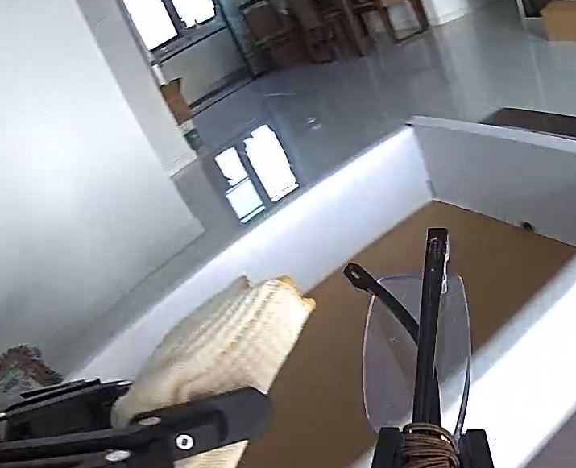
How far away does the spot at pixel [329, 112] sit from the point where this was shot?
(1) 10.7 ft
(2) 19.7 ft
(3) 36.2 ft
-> (1) 10.7 ft
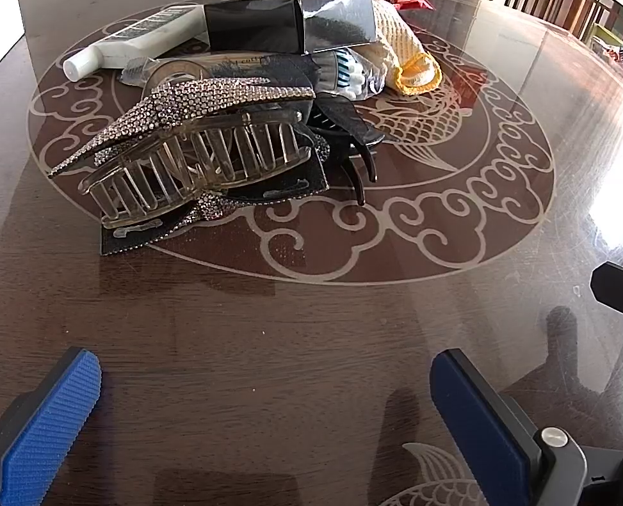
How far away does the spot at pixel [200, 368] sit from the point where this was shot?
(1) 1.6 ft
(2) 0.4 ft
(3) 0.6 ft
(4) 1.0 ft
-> (2) 0.4 ft
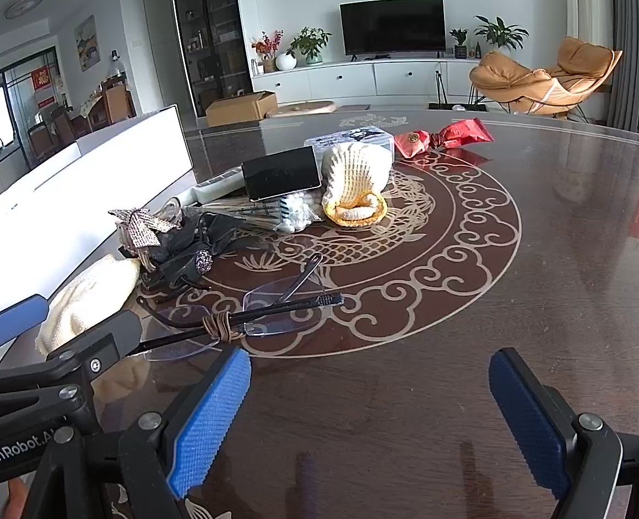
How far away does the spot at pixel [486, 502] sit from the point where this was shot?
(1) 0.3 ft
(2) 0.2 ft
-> (1) 0.3 ft
